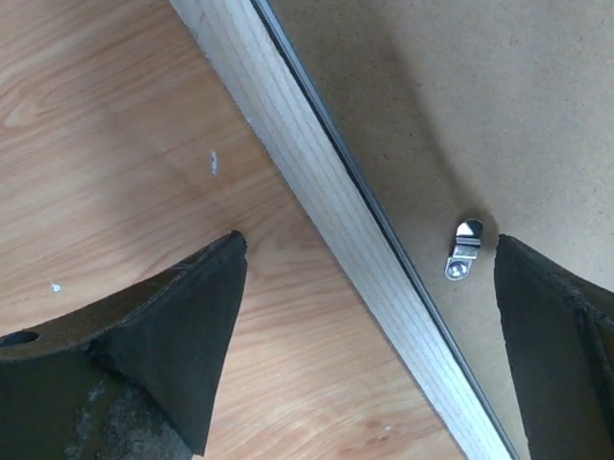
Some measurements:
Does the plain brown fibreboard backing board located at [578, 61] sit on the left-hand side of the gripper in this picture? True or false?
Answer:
False.
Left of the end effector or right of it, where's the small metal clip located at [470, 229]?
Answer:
Right.
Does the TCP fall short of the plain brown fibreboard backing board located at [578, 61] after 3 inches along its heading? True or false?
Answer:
False.
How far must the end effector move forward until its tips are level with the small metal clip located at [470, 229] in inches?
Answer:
0.4 inches.
